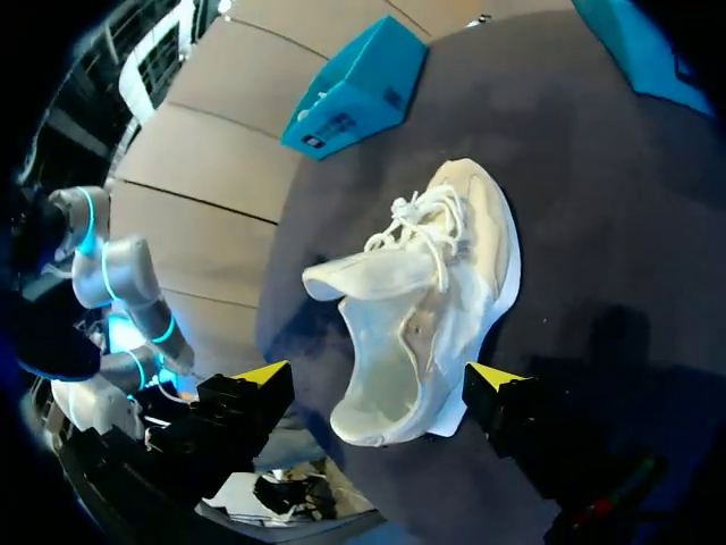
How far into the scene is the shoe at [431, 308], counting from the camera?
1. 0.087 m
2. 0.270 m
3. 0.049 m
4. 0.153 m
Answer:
4. 0.153 m
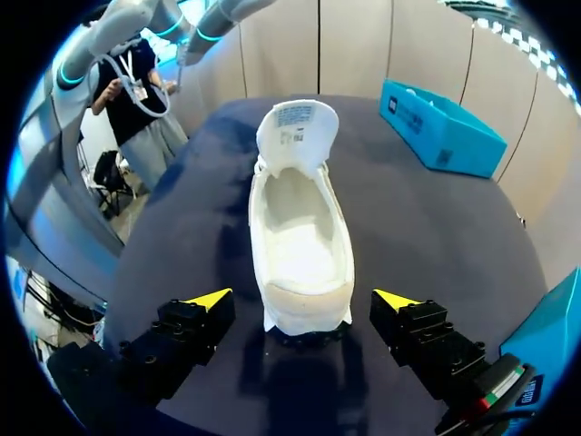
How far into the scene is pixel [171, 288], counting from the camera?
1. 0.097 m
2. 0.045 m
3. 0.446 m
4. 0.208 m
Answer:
4. 0.208 m
